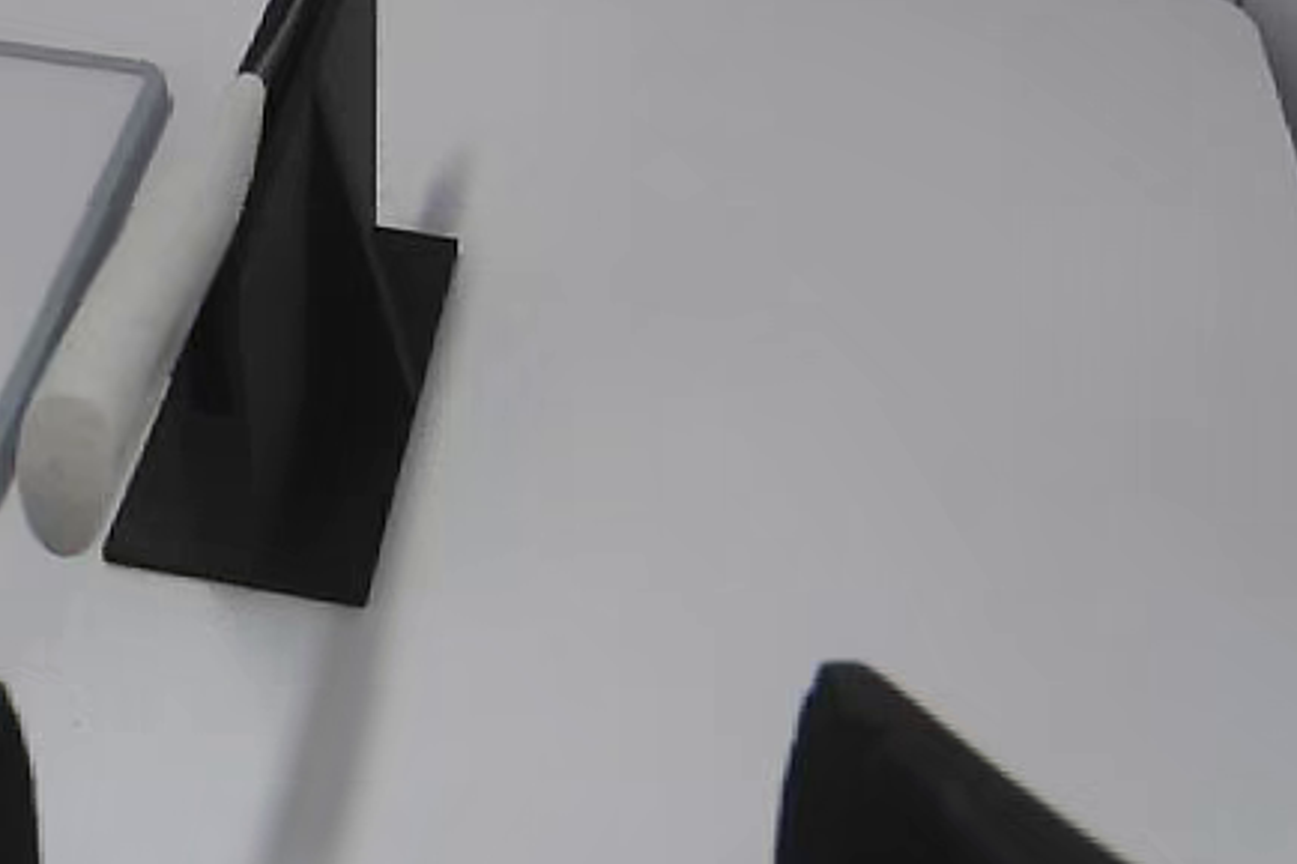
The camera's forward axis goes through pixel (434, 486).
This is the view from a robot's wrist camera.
Prompt: Along the camera axes (x right, y down, z forward), how far is the handle from the camera in each direction? Give signed values in mm.
Response: (-54, -30, 285)

